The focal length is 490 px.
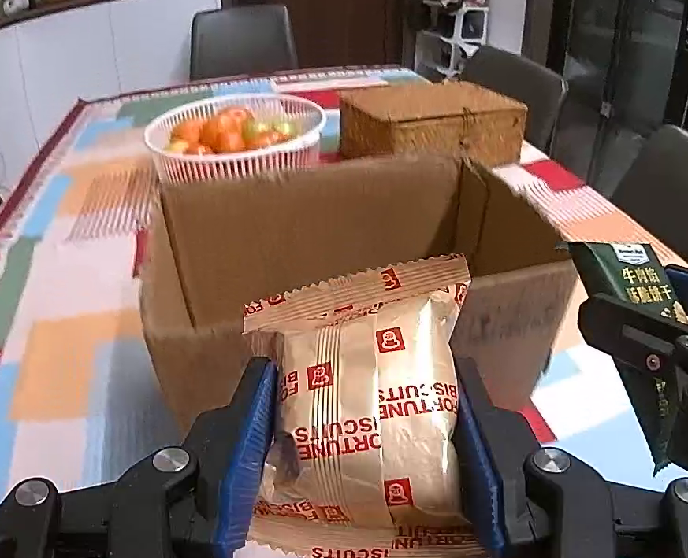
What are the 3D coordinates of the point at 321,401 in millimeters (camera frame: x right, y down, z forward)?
(-5, 28, 108)

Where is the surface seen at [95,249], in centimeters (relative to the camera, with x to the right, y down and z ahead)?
(-29.2, -3.0, 51.7)

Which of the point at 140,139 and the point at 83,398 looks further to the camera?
the point at 140,139

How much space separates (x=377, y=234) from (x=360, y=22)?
2362mm

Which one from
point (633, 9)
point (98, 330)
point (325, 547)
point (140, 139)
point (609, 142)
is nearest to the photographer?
point (325, 547)

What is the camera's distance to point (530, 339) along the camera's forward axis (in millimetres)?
269

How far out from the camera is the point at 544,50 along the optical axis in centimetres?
177.8

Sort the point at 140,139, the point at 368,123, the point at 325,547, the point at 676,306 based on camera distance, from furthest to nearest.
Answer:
the point at 140,139, the point at 368,123, the point at 676,306, the point at 325,547

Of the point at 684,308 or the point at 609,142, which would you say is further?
the point at 609,142

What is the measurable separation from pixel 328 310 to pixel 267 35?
1736mm

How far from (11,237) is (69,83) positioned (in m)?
1.562

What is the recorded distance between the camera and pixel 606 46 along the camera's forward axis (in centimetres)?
148.1

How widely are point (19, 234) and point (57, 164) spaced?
0.254 metres

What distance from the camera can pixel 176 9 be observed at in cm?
165.1

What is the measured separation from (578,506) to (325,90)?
3.461 feet

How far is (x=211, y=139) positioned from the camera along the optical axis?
588 millimetres

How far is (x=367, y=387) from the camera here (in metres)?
0.106

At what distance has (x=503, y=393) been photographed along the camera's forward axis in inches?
11.81

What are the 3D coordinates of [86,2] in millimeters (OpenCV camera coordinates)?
(-1050, -1084, 1509)

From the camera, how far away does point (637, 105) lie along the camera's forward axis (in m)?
1.419

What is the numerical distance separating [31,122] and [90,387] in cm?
186.3

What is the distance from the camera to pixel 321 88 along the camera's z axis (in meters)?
1.040

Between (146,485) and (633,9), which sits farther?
(633,9)
